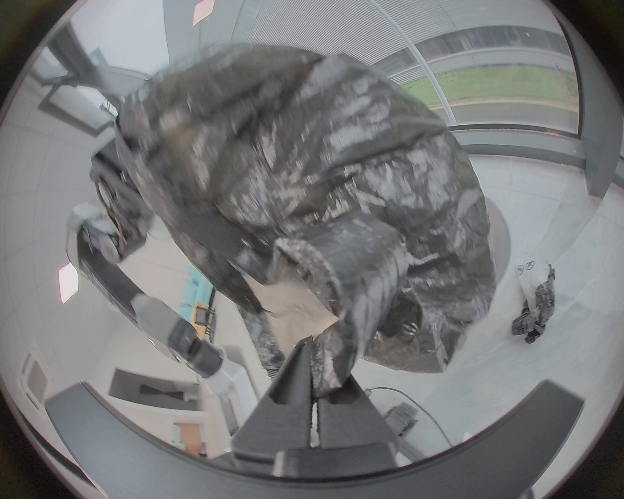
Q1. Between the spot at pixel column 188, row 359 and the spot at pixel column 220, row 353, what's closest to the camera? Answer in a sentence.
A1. The spot at pixel column 188, row 359 is closest.

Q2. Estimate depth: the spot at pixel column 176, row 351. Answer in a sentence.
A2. It's 27.1 centimeters away.

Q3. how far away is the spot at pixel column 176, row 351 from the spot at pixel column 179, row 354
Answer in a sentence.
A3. My estimate is 0.8 centimeters.

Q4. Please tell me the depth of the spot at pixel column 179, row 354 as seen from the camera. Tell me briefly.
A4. Estimated at 27.3 centimeters.

